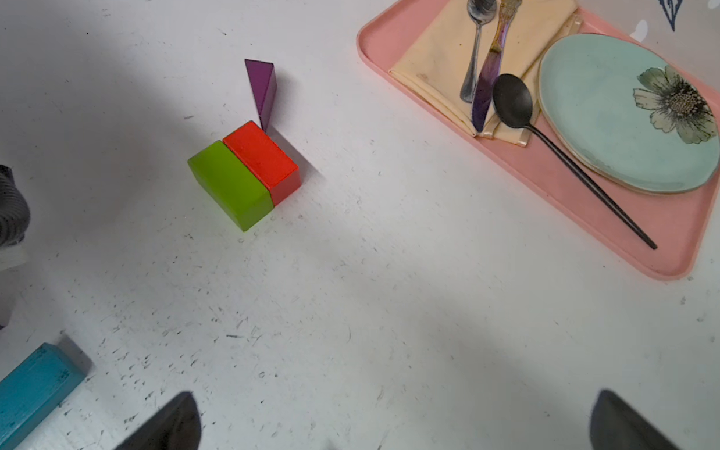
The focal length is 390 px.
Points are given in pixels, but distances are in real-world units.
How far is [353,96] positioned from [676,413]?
36.6 centimetres

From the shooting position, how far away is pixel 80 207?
32.2 centimetres

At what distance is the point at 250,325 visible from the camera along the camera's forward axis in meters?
0.295

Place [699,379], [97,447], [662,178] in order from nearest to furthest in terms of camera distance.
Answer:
[97,447], [699,379], [662,178]

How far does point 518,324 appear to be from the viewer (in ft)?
1.007

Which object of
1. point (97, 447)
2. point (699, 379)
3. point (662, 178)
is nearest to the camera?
point (97, 447)

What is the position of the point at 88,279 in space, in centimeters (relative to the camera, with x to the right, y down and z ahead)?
(-19.1, 3.4, 30.2)

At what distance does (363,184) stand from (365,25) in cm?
17.7

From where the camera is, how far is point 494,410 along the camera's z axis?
0.282m

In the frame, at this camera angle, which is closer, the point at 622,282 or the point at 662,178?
the point at 622,282

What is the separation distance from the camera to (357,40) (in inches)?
15.75

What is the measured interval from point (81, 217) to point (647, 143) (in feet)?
1.694

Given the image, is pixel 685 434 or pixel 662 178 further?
pixel 662 178

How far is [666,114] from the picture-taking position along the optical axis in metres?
0.392

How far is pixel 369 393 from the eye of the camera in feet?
0.926

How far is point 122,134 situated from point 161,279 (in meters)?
0.133

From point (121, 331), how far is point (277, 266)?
0.352 ft

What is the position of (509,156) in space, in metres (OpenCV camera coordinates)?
(0.147, -0.063, 0.367)

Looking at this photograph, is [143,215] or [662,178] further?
[662,178]

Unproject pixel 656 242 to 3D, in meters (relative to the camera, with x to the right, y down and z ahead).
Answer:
(0.274, 0.015, 0.339)

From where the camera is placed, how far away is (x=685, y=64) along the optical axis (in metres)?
0.419

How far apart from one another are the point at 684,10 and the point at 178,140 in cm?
54.6

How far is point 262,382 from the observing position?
0.282 m
